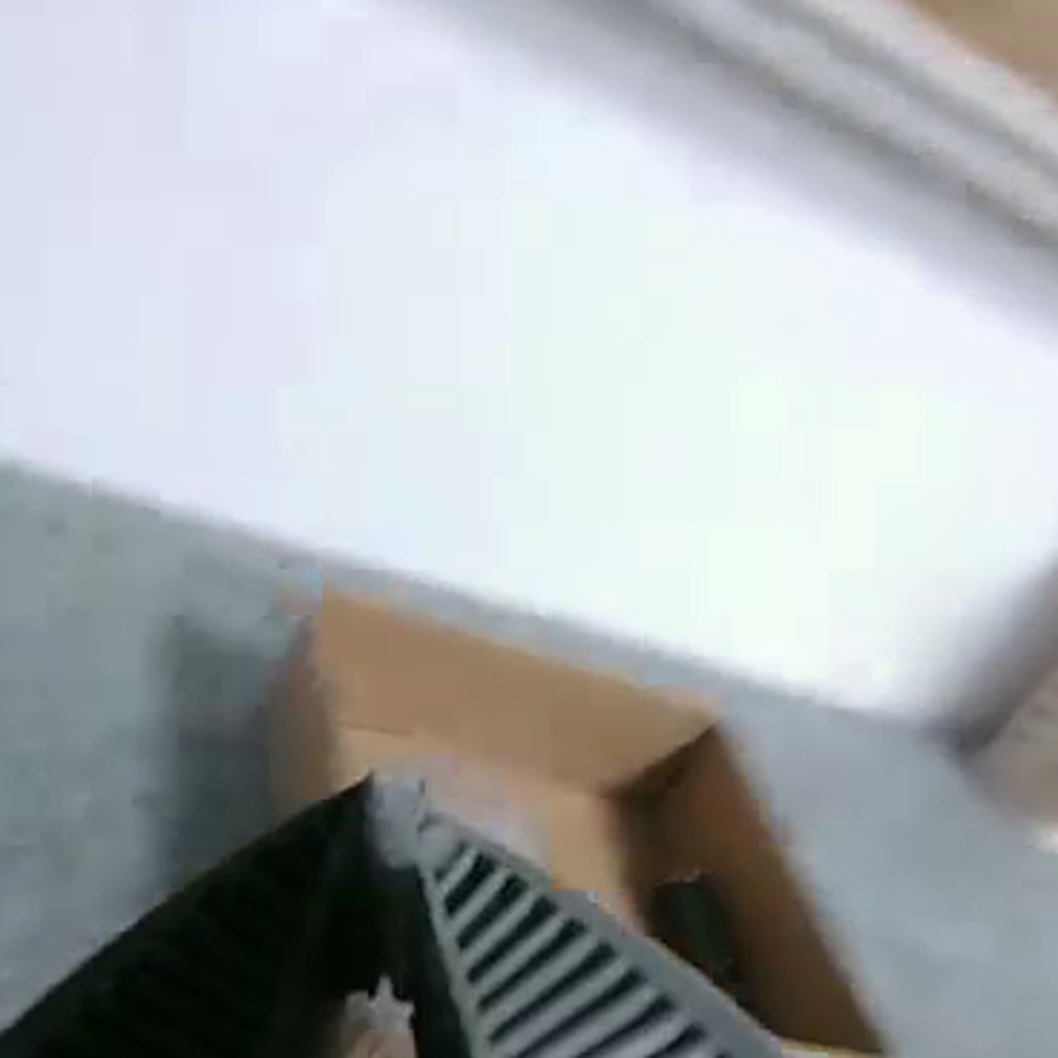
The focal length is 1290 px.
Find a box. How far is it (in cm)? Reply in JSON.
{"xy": [605, 774], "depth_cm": 45.5}
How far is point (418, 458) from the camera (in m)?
0.499
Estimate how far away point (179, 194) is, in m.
0.419
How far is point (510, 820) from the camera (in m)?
0.426
